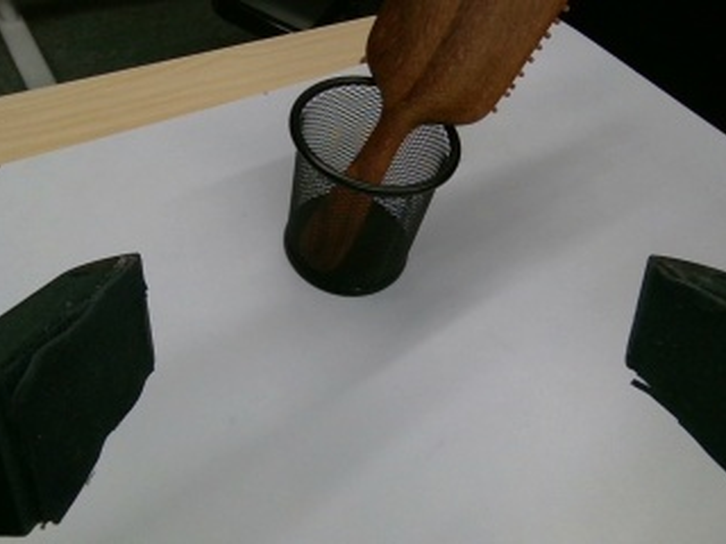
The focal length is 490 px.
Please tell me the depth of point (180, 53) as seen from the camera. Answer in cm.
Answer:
144.6
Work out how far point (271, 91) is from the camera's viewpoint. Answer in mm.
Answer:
407
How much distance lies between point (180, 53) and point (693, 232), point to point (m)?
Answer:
1.457
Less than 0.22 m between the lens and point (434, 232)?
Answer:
no
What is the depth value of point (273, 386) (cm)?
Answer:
26.7
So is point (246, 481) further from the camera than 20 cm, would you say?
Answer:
yes
